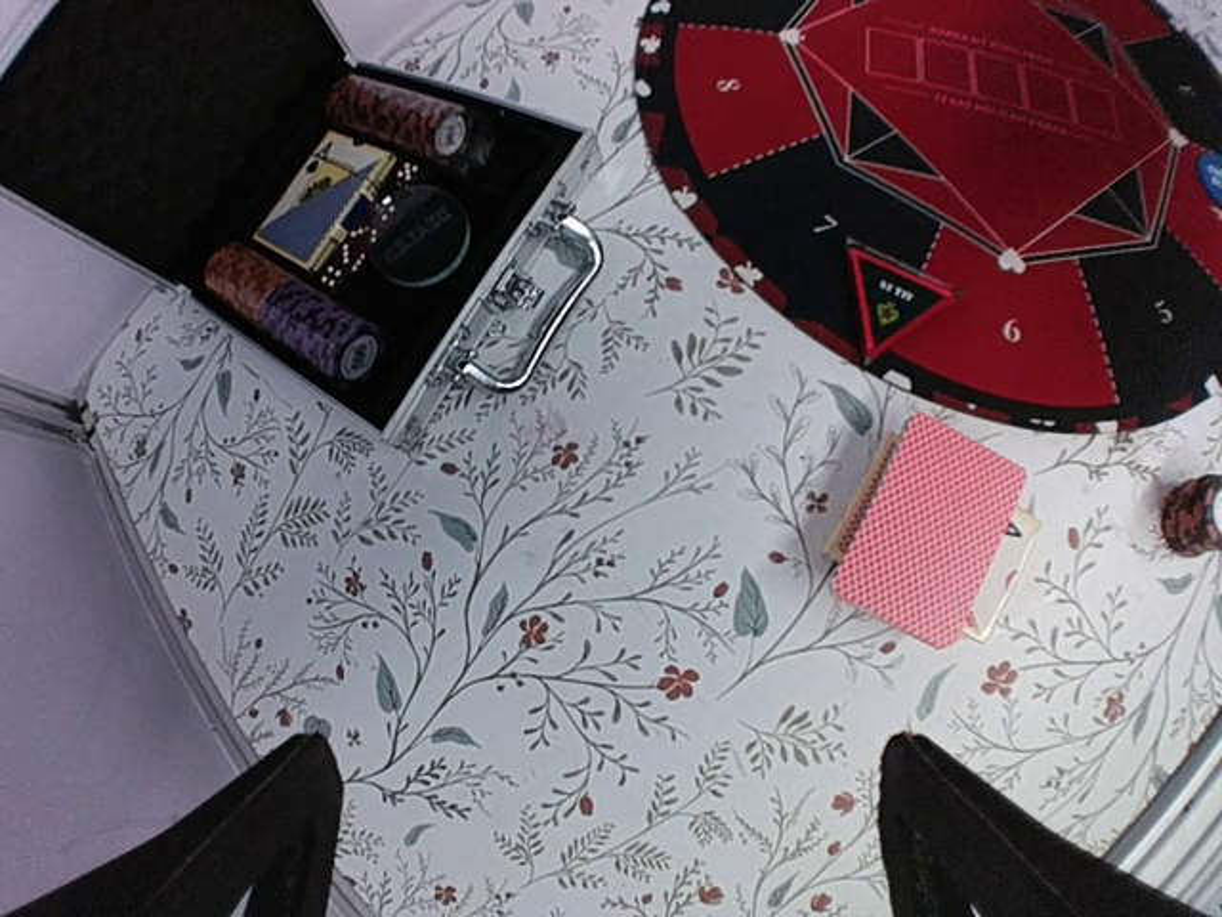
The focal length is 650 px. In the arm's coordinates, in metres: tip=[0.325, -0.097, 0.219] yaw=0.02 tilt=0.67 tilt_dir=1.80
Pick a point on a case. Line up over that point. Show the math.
Case: at (159, 119)
Where the gripper would land: (680, 648)
Offset right in the image ≈ -0.272 m
Offset up in the image ≈ 0.273 m
Image right, in the arm's axes = (cos(yaw), sin(yaw)) = (cos(0.02), sin(0.02)) = (1.000, 0.020)
Image up, in the arm's axes = (-sin(yaw), cos(yaw)) = (-0.020, 1.000)
Move = offset right × image right + offset up × image up = -0.272 × (1.000, 0.020) + 0.273 × (-0.020, 1.000) = (-0.277, 0.268) m
Goal = tip + move = (0.325, -0.097) + (-0.277, 0.268) = (0.048, 0.171) m
Length of the move = √((-0.277)² + 0.268²) = 0.385 m
Lined up already (within 0.02 m)? 0.385 ≥ 0.02, so no
